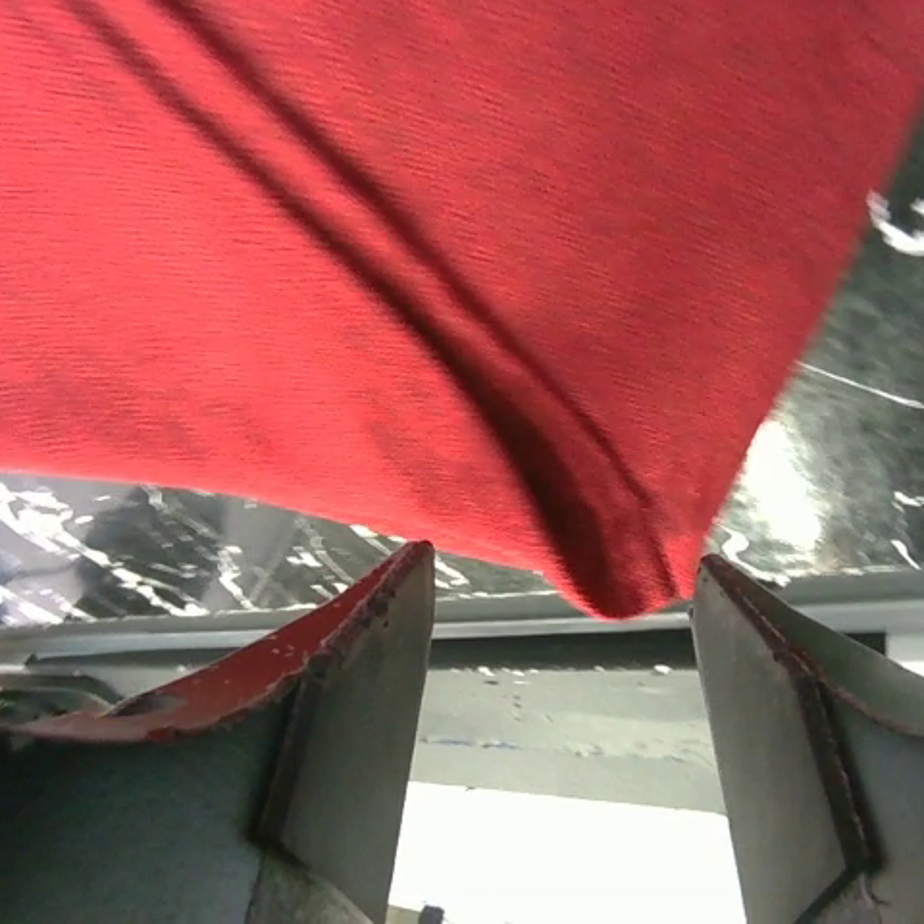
Fingertips to the cloth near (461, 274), what's the distance in cm?
Answer:
5.9 centimeters
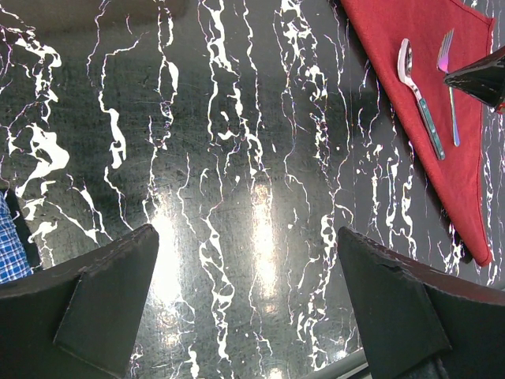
Fingertips to the blue checked cloth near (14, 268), what's the distance in cm?
Answer:
17.6 centimeters
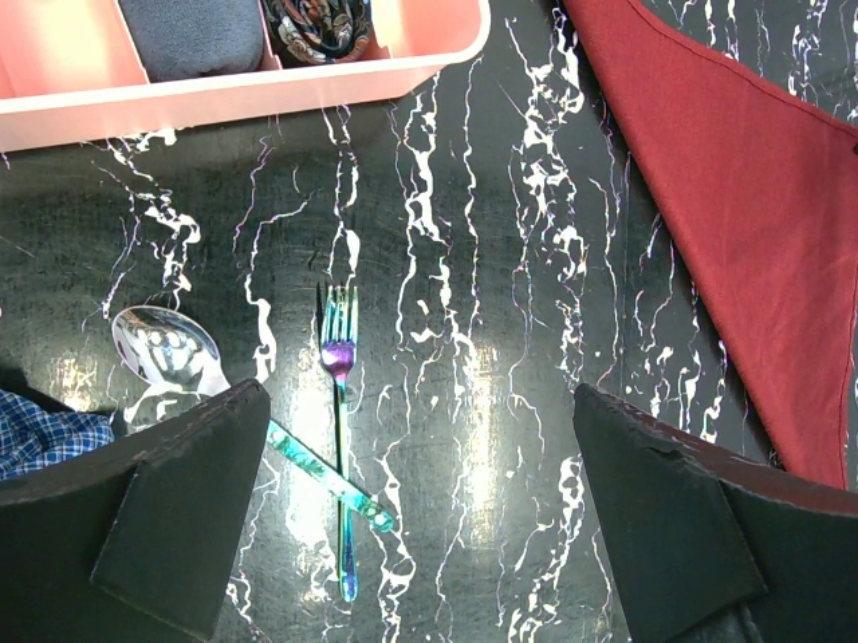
Fingertips to the pink divided tray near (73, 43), what's the distance in cm?
Answer:
28.5 centimeters
